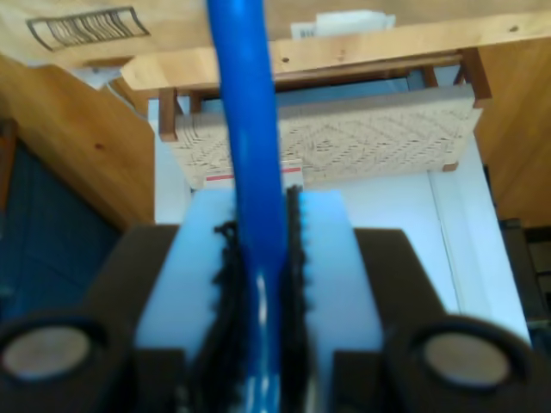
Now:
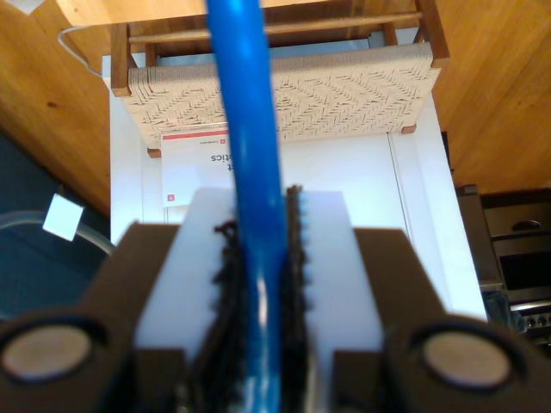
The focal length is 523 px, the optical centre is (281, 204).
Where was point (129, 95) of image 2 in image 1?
[175, 140]
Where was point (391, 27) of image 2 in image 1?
[430, 69]
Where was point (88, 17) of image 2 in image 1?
[147, 82]
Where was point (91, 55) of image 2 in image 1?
[138, 99]
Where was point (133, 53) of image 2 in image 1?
[179, 99]
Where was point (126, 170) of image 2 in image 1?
[170, 210]
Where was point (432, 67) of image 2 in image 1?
[474, 107]
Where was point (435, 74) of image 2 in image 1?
[477, 114]
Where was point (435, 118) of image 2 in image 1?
[477, 155]
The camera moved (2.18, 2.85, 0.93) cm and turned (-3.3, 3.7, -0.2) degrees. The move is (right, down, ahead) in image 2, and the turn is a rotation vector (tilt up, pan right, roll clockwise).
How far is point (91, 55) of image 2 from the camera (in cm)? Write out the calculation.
Match in image 1: (138, 99)
Lens distortion: small
Without the rotation = (138, 99) rotated by (3.3, -3.7, 0.2) degrees = (99, 64)
Disparity in y = 64 - 55 = 9 px, too small to triangulate
Depth ~ 190.8 cm
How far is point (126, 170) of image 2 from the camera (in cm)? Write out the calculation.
Match in image 1: (170, 210)
Lens distortion: small
Without the rotation = (170, 210) rotated by (3.3, -3.7, 0.2) degrees = (134, 179)
Disparity in y = 179 - 170 = 9 px, too small to triangulate
Depth ~ 173.7 cm
